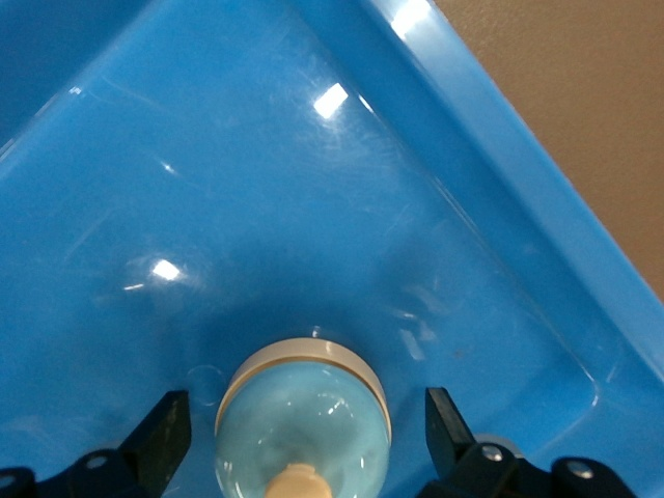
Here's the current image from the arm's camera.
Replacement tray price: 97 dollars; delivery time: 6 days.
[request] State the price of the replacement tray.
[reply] The replacement tray costs 97 dollars.
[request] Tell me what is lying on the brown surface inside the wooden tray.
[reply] The tray is shiny blue, not wooden.
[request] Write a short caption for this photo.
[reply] A robot gripper reaches for a pale-blue dome with a cream rim in a glossy blue tray.
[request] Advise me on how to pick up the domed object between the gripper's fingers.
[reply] Close the fingers gently on opposite sides of its rim, since the glossy dome could slip.
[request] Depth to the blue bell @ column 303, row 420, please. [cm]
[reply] Approx. 12.1 cm.
